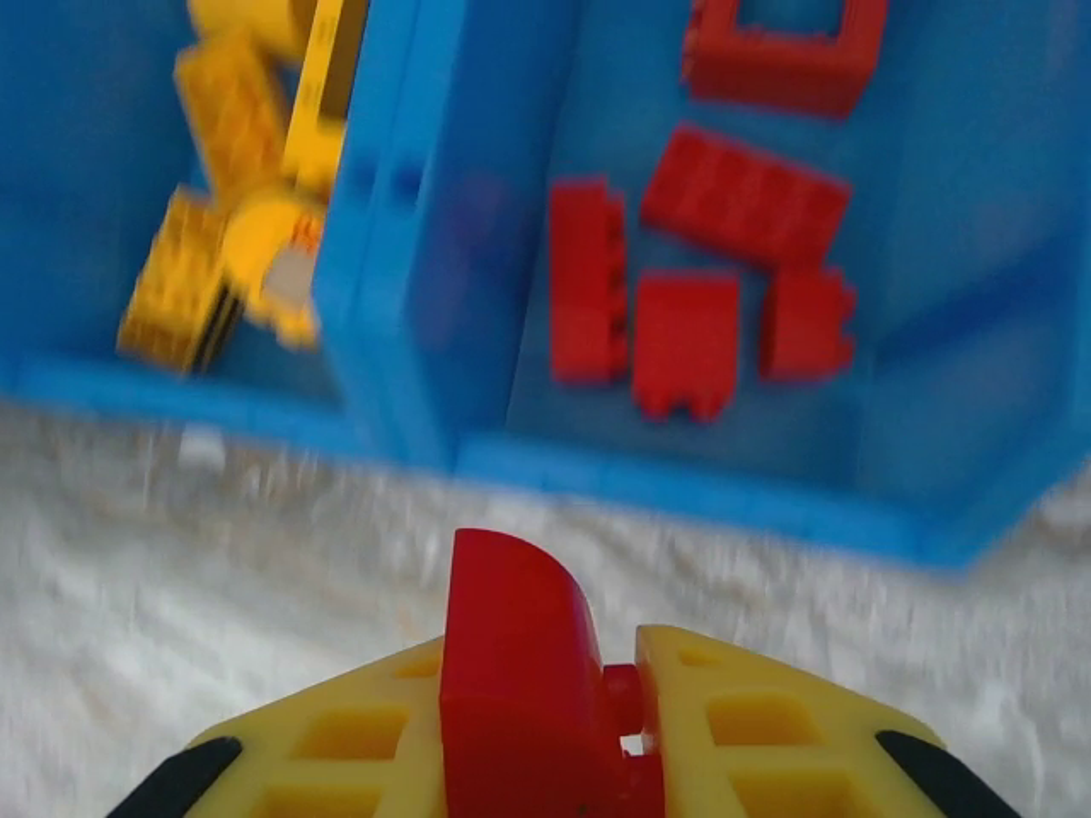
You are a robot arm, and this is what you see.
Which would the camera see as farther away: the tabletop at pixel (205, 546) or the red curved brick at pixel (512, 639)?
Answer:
tabletop
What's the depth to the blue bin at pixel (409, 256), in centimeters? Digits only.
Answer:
14.3
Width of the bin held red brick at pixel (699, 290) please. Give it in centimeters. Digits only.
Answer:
3.2
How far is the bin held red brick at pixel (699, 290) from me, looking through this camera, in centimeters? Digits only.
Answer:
21.0
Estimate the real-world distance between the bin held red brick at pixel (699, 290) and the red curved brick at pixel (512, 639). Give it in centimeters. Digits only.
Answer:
16.5
